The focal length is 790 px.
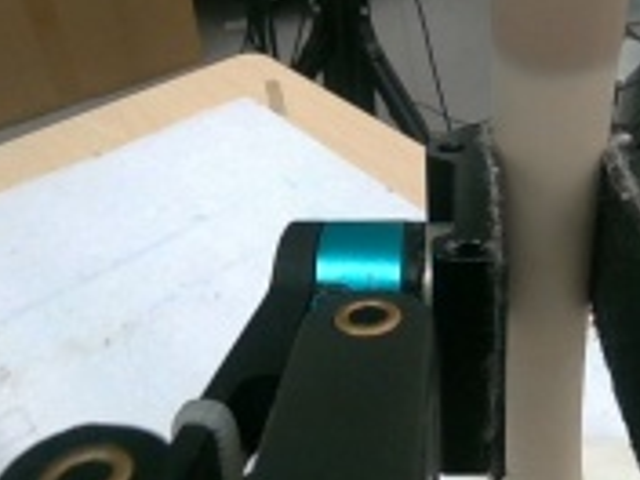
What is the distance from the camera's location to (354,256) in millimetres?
84

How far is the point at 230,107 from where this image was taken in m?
0.680

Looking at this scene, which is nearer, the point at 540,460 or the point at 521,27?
the point at 521,27

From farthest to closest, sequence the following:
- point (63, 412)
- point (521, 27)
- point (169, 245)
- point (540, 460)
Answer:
point (169, 245)
point (63, 412)
point (540, 460)
point (521, 27)

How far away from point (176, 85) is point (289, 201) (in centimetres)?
23.5

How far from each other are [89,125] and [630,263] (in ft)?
2.178

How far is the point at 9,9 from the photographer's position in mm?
1809

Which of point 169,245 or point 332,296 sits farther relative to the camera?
point 169,245

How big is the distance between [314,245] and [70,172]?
0.578 metres

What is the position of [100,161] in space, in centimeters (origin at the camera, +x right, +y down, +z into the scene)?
(-16.4, -6.2, 64.0)

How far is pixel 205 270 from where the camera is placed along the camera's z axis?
0.526m

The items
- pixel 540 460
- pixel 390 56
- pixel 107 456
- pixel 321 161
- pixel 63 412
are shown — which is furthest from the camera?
pixel 390 56

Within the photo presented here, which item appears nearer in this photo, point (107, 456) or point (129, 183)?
point (107, 456)

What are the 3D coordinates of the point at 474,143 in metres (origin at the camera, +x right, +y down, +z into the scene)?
(0.020, -0.012, 0.098)

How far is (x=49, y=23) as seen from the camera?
1871 mm

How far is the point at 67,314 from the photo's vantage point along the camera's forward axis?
1.675 ft

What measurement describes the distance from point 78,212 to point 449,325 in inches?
21.36

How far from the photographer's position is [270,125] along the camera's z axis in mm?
655

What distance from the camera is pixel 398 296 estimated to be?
71 mm

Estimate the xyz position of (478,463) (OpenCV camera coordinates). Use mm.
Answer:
(16, 23, 82)

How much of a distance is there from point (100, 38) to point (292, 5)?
1.988ft

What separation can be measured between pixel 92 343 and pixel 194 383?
0.073 meters

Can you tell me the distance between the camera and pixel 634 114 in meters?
1.675
